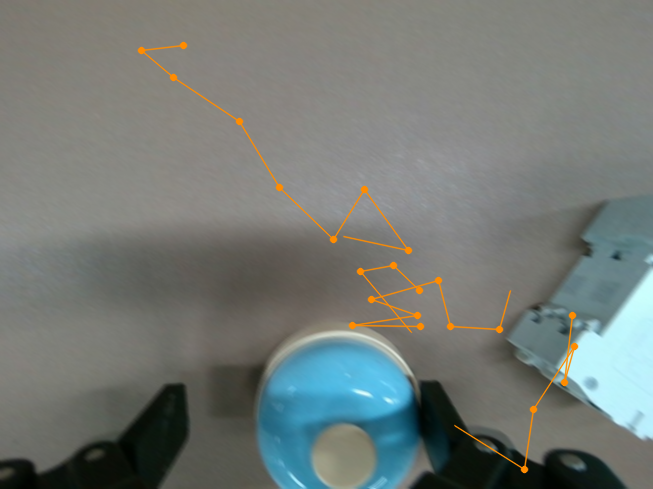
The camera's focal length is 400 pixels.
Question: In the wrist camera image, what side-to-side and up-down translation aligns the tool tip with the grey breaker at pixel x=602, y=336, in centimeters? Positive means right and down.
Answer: [+9.9, -3.4]

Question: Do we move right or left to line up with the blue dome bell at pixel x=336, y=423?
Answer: right

